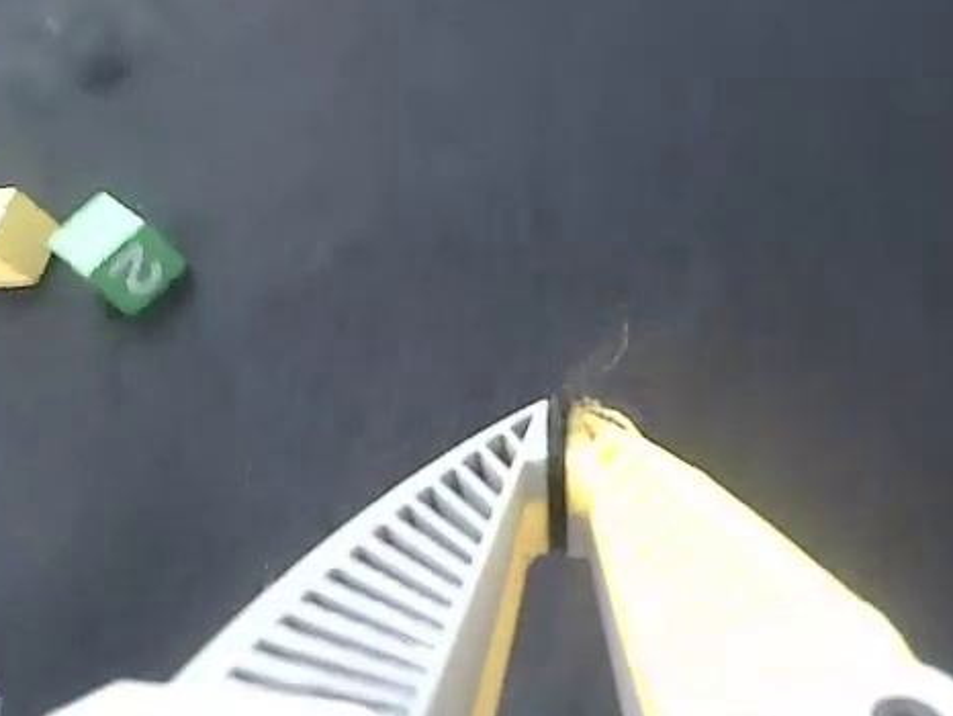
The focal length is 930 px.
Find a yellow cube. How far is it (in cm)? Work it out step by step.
Location: (11, 228)
Edges: (15, 189), (15, 287)
Size in the image = 287 − 189 = 98 px
Physical size ≈ 3.9 cm
Depth = focal length × physical size ÷ size in the image = 930 × 3.9 ÷ 98 = 37.0 cm
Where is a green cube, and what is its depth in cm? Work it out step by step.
Location: (103, 242)
Edges: (74, 214), (163, 293)
Size in the image = √((163 − 74)² + (293 − 214)²) = 119 px
Physical size ≈ 4.5 cm
Depth = focal length × physical size ÷ size in the image = 930 × 4.5 ÷ 119 = 35.2 cm
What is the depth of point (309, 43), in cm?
42.0
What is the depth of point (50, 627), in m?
0.291
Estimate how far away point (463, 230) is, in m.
0.351
